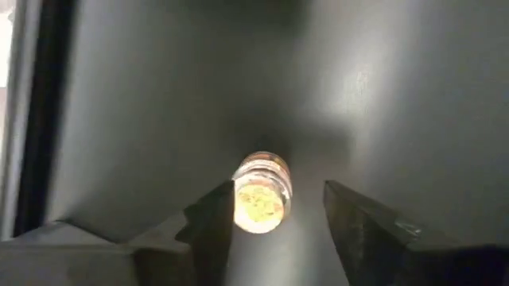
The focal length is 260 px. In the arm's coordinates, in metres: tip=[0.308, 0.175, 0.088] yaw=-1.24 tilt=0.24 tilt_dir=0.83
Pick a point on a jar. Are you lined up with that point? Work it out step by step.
Jar: at (260, 178)
Going straight down, the gripper lands at: (283, 157)
Gap right in the picture: about -0.014 m
Gap up in the picture: about -0.006 m
Picture right, in the arm's axes = (cos(yaw), sin(yaw)) = (cos(-1.24), sin(-1.24)) = (0.325, -0.946)
Picture up, in the arm's axes = (-sin(yaw), cos(yaw)) = (0.946, 0.325)
Move = gap right * picture right + gap up * picture up = -0.014 * (0.325, -0.946) + (-0.006) * (0.946, 0.325) = (-0.010, 0.011) m
New position = tip + move = (0.308, 0.175) + (-0.010, 0.011) = (0.298, 0.186) m
Distance to move = sqrt((-0.010)^2 + 0.011^2) = 0.015 m
Lined up (within 0.02 m)? 0.015 < 0.02, so yes
